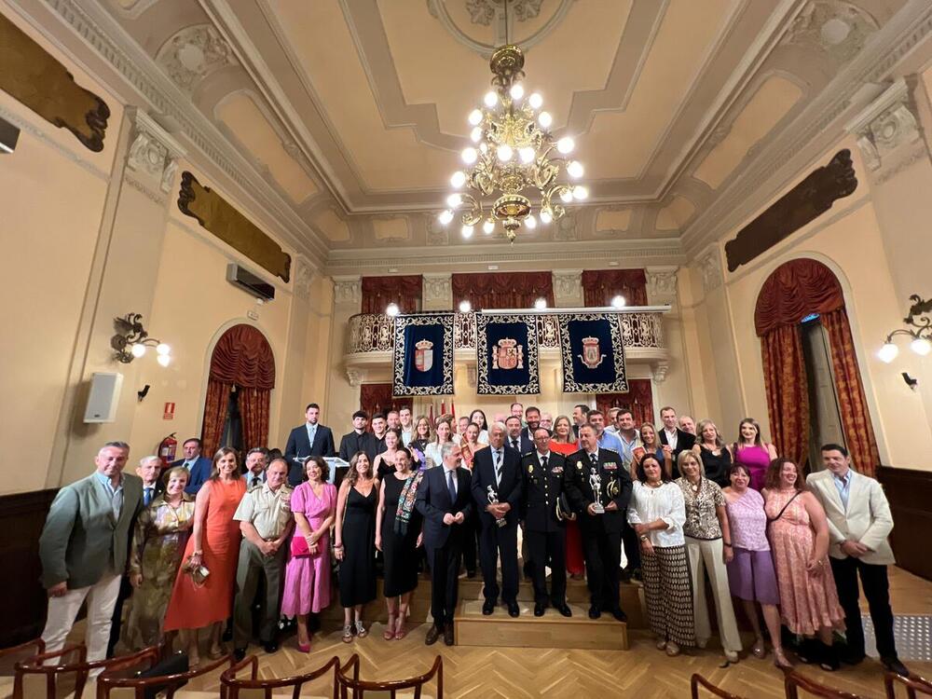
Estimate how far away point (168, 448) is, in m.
4.355
